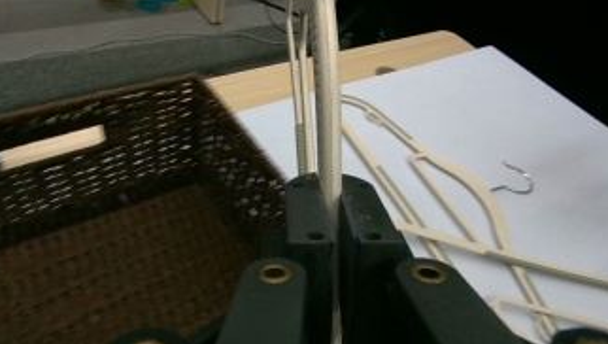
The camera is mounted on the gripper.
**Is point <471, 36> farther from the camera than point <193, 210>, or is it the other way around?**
Point <471, 36>

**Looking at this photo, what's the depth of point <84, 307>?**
Approximately 31.2 cm

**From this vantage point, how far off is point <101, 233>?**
Approximately 35.6 cm

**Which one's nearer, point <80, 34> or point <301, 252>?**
Point <301, 252>

